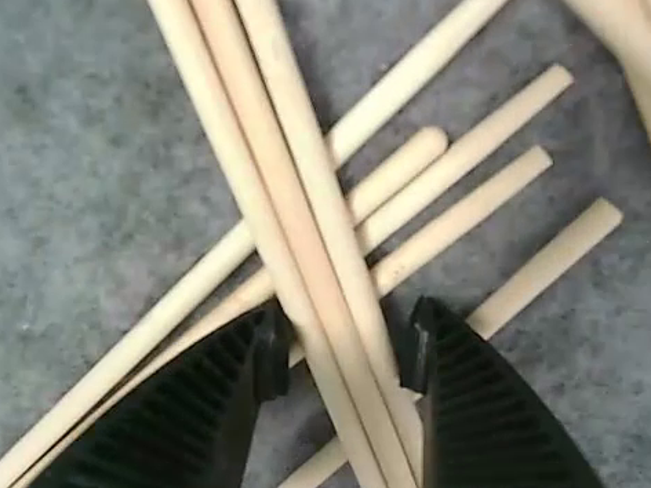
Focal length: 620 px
Along the viewing direction, how far away is pixel (120,357)?
(a) 0.13 meters (b) 0.08 meters
Answer: a
Say whether pixel (517,272) is located less than 0.064 meters from the camera that shot this.
(a) Yes (b) No
Answer: b
the depth at pixel (37,126)?
(a) 0.06 meters (b) 0.11 meters
Answer: b
Depth estimate for pixel (174,232), please.
(a) 0.18 meters (b) 0.12 meters
Answer: b
Distance of pixel (117,4) from the lens?
(a) 0.10 meters (b) 0.16 meters
Answer: a
How far away does pixel (327,185) sit from the point where this was shot?
(a) 0.11 meters (b) 0.20 meters
Answer: a
Guess how far pixel (615,124) is from the lens.
(a) 0.06 meters (b) 0.11 meters
Answer: b
